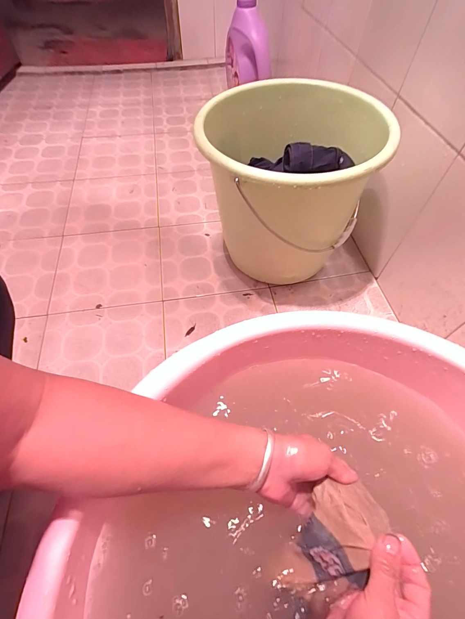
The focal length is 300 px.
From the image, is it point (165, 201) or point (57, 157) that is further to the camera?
point (57, 157)

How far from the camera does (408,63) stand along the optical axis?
74.4cm

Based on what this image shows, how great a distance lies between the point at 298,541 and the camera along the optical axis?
321 mm

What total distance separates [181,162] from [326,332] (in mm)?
820

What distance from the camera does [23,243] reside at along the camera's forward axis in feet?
2.493

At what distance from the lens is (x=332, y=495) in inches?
12.56

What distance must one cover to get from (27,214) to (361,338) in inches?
35.13

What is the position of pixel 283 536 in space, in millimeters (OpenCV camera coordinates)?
(55, 246, 327)

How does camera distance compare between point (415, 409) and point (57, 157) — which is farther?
point (57, 157)

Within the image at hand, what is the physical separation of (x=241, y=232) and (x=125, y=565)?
50.7 cm

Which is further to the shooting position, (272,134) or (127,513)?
(272,134)

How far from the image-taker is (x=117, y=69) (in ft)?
4.317

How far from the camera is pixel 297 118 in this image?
61.0 cm

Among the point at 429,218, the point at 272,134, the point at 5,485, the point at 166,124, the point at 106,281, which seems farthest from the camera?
the point at 166,124

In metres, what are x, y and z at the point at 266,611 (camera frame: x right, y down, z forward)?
(0.034, 0.298, 0.298)

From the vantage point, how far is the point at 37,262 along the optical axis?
729 millimetres

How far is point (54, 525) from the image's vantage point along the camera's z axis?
27.8 centimetres

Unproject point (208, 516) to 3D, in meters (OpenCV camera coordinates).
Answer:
(-0.026, 0.232, 0.337)

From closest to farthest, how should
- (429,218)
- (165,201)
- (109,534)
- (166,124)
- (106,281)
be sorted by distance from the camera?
(109,534)
(429,218)
(106,281)
(165,201)
(166,124)

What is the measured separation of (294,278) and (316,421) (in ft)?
1.137

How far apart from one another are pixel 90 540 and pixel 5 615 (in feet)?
0.813

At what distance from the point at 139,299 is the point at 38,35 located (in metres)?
1.841

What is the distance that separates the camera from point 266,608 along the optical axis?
299mm
